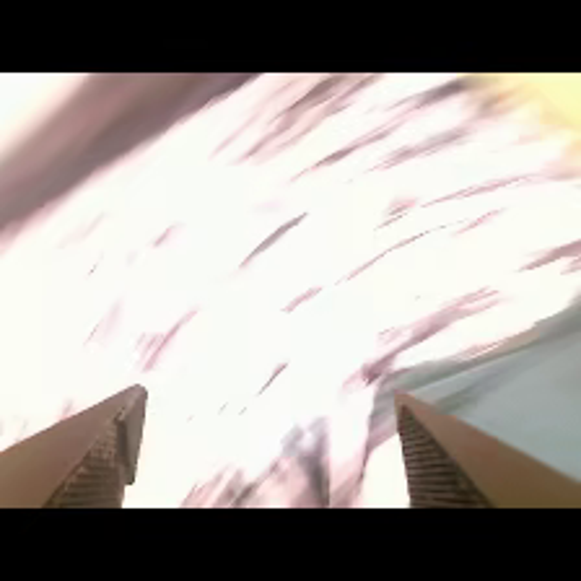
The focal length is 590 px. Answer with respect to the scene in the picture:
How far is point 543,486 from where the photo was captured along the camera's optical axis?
128 millimetres

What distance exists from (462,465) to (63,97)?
561 mm

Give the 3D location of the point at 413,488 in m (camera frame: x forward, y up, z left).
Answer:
(0.177, -0.049, -0.048)

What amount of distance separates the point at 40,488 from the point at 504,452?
10.8cm

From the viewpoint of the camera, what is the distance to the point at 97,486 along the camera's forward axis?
15.5 cm

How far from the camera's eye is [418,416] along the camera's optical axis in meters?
0.171

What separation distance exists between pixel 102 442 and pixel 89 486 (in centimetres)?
1.1

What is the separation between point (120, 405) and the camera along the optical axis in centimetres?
17.2

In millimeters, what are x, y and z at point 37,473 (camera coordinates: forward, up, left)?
(128, -32, 46)

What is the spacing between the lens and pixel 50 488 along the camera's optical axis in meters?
0.129

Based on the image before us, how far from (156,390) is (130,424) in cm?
33.9

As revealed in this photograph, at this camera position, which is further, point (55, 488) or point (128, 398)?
point (128, 398)

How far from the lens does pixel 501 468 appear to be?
136 millimetres

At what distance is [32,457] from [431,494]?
0.105 meters

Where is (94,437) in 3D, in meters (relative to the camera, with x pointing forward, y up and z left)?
(0.150, -0.029, 0.040)

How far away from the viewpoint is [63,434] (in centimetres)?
14.9

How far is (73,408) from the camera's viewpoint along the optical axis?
530 millimetres

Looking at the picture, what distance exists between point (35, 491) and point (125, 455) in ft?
0.159

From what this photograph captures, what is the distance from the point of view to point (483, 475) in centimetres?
13.5
